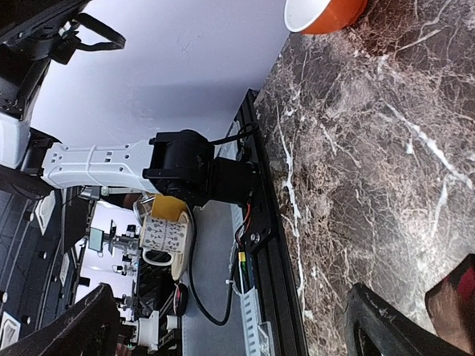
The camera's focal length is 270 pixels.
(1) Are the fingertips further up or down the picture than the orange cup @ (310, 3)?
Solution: down
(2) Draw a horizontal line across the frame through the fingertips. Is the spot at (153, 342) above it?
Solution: no
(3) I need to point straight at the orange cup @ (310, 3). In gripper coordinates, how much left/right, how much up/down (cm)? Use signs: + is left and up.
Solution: [-9.0, 13.7]
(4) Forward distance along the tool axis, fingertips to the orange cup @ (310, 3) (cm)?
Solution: 26.0
